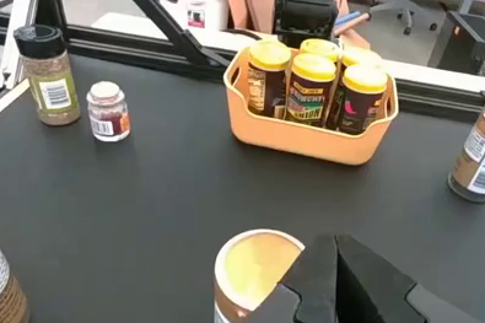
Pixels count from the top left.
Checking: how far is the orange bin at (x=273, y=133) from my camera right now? Close to 47 cm.
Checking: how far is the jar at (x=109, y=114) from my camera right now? Close to 44 cm.
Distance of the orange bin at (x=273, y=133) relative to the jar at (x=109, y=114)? It's about 18 cm.
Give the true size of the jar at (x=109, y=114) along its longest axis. Looks like 7 cm.
